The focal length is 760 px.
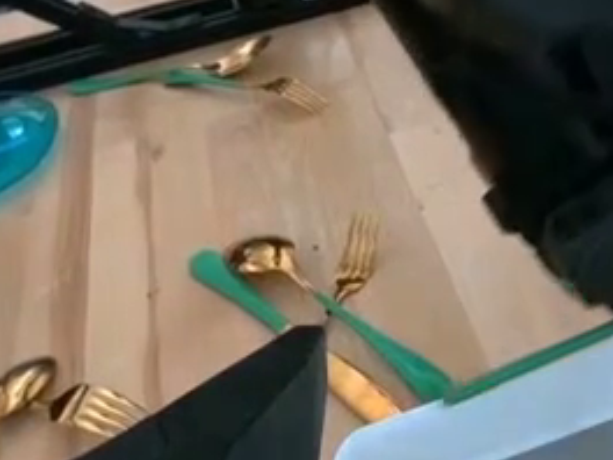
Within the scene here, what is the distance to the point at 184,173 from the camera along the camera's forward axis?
61.4 cm

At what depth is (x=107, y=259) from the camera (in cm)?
56.4

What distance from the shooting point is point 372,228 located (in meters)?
0.520

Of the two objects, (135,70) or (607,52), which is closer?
(607,52)

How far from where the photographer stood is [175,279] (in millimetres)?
532

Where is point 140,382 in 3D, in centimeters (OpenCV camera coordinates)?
(-9.8, 9.3, 47.8)

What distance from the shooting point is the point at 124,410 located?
45.3 centimetres

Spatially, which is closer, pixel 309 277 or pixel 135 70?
pixel 309 277

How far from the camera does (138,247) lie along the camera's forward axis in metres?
0.564

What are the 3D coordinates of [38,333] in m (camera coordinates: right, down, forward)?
(-0.173, 0.068, 0.528)

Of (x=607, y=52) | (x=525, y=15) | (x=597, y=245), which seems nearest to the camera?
(x=525, y=15)

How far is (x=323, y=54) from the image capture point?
0.694m

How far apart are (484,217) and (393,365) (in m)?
0.133

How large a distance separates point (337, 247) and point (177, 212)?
0.136m

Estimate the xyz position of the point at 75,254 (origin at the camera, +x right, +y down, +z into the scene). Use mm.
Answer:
(-164, 18, 576)

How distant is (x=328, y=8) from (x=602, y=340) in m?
0.490

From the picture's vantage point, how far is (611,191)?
0.727 ft

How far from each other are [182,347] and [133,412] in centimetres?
5.2

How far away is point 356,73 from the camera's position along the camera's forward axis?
0.662 m

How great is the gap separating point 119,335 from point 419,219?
8.31 inches

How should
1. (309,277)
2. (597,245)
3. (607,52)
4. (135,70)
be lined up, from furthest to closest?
(135,70) > (309,277) > (607,52) > (597,245)

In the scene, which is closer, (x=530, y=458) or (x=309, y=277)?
(x=530, y=458)

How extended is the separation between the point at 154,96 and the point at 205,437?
66.0cm
